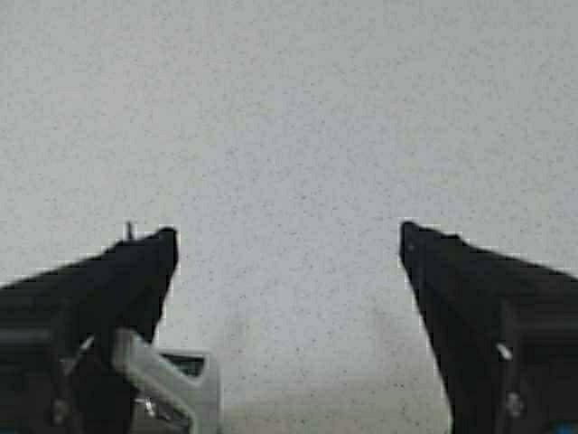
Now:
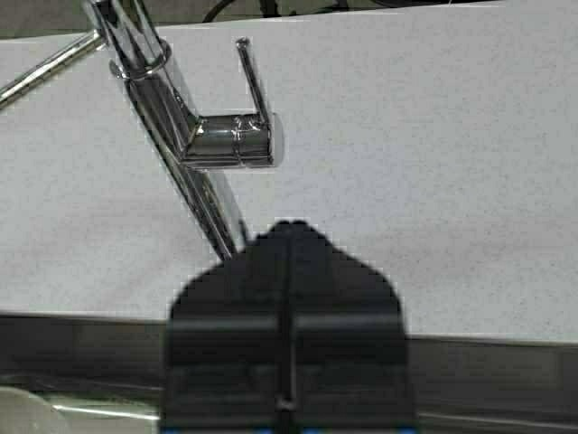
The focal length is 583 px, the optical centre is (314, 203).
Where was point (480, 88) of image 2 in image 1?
[479, 118]
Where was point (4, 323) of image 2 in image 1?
out of view
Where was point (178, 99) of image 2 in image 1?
out of view
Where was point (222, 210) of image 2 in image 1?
out of view
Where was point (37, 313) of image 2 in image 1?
out of view
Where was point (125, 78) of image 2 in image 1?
out of view
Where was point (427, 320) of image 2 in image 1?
out of view
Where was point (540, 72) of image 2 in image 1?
[563, 93]
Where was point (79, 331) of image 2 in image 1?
out of view
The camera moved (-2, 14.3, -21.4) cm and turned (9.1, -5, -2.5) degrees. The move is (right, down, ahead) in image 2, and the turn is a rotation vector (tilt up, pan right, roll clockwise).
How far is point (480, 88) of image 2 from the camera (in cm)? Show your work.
Match in image 1: (479, 118)
Lens distortion: small
Corrected for the turn = (479, 118) rotated by (-9.1, 5, 2.5) degrees = (535, 219)
Shift in y = 219 - 88 = 131 px
Pixels from centre = 219 - 203 = 16 px
Depth = (focal length · move down - pixels from centre · move ahead) / shift = (583 · 14.3 - 16 · (-21.4)) / 131 = (8336.9 - (-342.4)) / 131 = 8679.3 / 131 = 66.3 cm
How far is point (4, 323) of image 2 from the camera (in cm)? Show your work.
Match in image 1: out of view, so can't triangulate
Depth ≈ 58.3 cm
